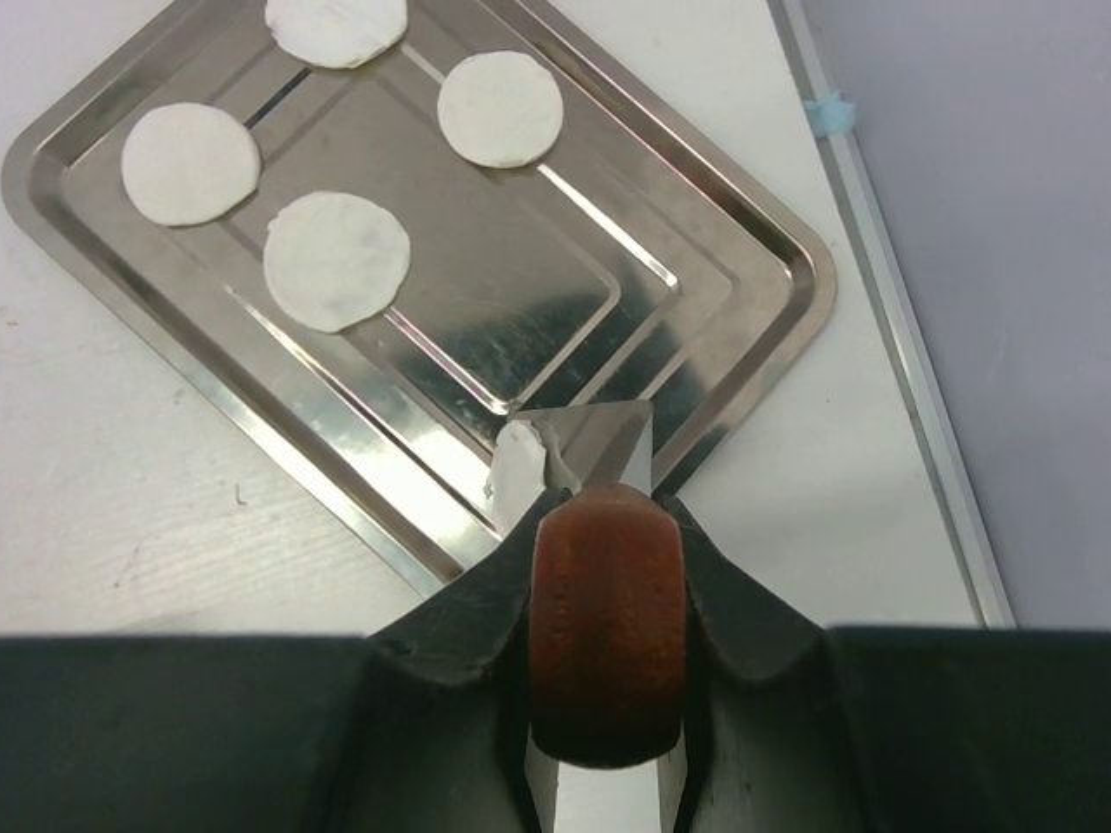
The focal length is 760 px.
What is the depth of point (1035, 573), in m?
0.379
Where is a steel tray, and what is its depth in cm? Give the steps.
Position in the image: (622, 278)
Endpoints: (243, 427), (594, 45)
Apparent size = √((594 - 243)² + (427 - 45)²) = 519 px
Real size ≈ 26.2 cm
Depth = focal length × real size / apparent size = 760 × 26.2 / 519 = 38.4 cm
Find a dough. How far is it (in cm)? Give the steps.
Position in the image: (188, 160)
Endpoints: (122, 164), (259, 164)
Apparent size = 259 - 122 = 137 px
Real size ≈ 6.6 cm
Depth = focal length × real size / apparent size = 760 × 6.6 / 137 = 36.6 cm
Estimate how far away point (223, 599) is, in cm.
34.7
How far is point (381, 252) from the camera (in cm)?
37.1
